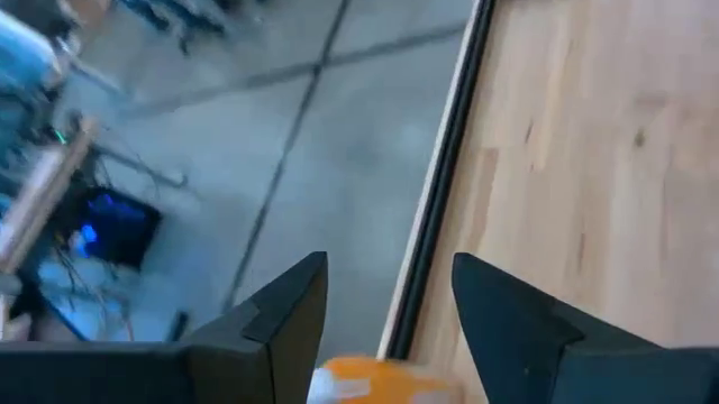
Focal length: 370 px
Determine the additional camera distance of the surface at column 132, row 263 over the surface at column 88, row 132. ~0.36 meters
Depth estimate for the surface at column 278, row 374, please. ~0.06 meters
The surface at column 88, row 132 to the surface at column 278, row 374, how far? ~2.91 meters
Give the range difference of the surface at column 334, row 82 relative to the surface at column 330, row 244. ~0.52 meters
Can you estimate how far the surface at column 334, row 82 is from the surface at column 209, row 57? ~2.02 meters
Determine whether the surface at column 209, row 57 is positioned farther from the camera than the surface at column 339, row 124. Write 1 for yes and 0 for no. 1
how far apart the surface at column 339, row 124 and the surface at column 132, row 263 ~1.93 meters
